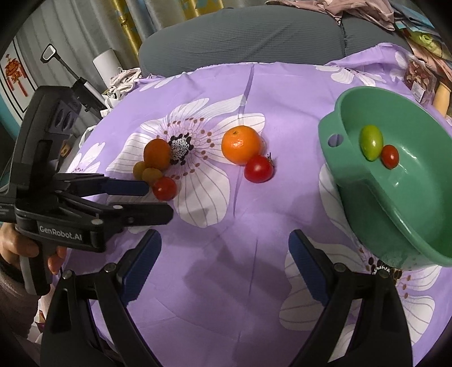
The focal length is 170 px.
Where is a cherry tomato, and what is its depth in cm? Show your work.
Location: (259, 170)
Edges: (244, 169), (273, 169)
Apparent span = 273 − 244 = 29 px
Actual span ≈ 3.1 cm
Depth = focal length × actual span / apparent span = 170 × 3.1 / 29 = 18.2 cm
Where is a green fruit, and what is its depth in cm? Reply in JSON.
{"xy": [371, 137], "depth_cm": 14.8}
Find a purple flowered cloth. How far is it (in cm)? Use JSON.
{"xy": [225, 296], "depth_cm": 11.9}
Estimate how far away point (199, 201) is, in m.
0.19
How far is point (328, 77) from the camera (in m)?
0.29
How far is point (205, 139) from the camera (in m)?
0.23
